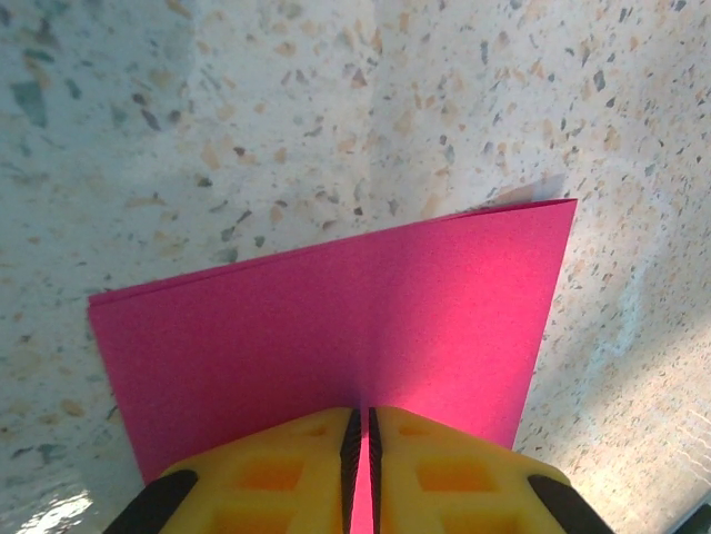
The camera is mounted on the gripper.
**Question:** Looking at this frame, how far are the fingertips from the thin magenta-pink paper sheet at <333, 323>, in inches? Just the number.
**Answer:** 1.2

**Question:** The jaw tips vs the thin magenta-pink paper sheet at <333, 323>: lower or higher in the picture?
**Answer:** lower

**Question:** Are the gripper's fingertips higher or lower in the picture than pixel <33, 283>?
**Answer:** lower

